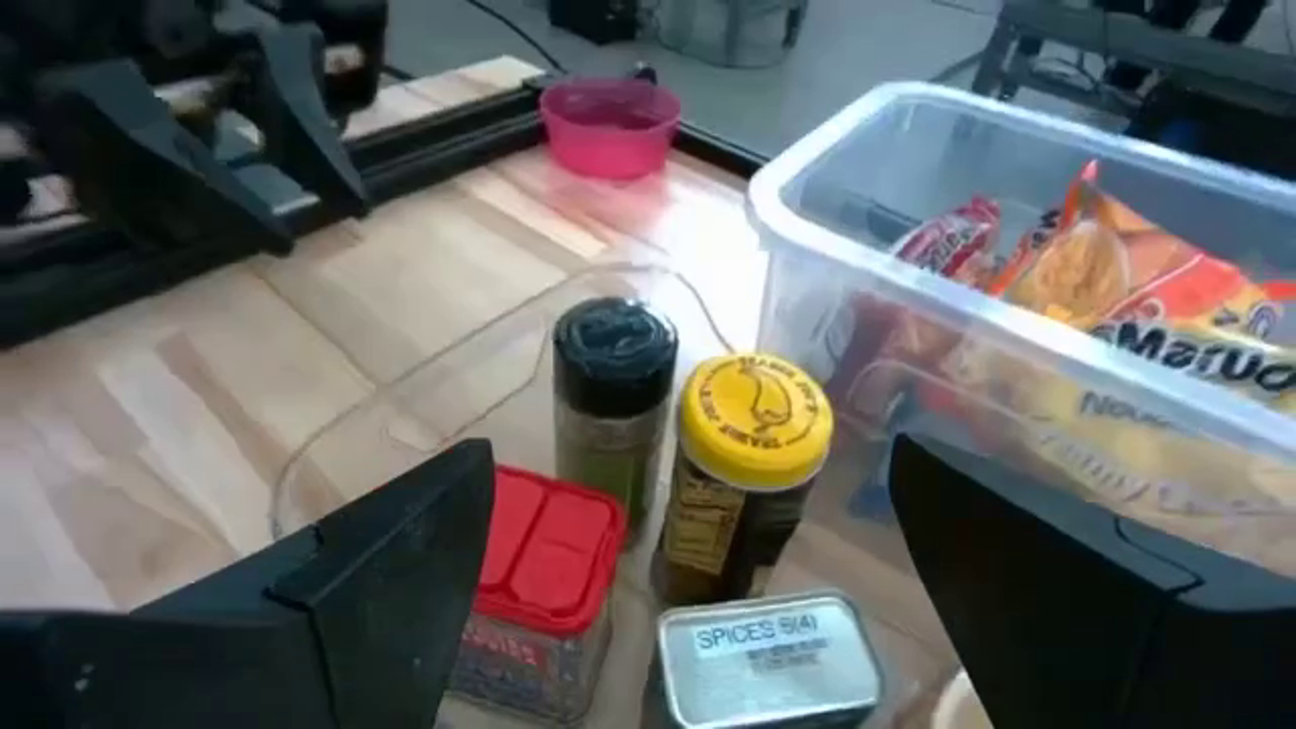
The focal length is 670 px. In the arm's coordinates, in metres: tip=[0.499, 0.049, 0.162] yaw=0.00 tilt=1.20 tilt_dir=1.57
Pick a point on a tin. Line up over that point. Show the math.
Tin: pixel (764, 659)
Spot straight below the gripper: (679, 709)
Offset right in the image ≈ 0.024 m
Offset up in the image ≈ 0.013 m
Image right, in the arm's axes = (cos(yaw), sin(yaw)) = (cos(0.00), sin(0.00)) = (1.000, 0.000)
Image up, in the arm's axes = (-sin(yaw), cos(yaw)) = (0.000, 1.000)
Move = offset right × image right + offset up × image up = 0.024 × (1.000, 0.000) + 0.013 × (0.000, 1.000) = (0.024, 0.013) m
Goal = tip + move = (0.499, 0.049) + (0.024, 0.013) = (0.523, 0.062) m
Distance to move = √(0.024² + 0.013²) = 0.027 m
Lined up already (within 0.02 m)? 0.027 ≥ 0.02, so no
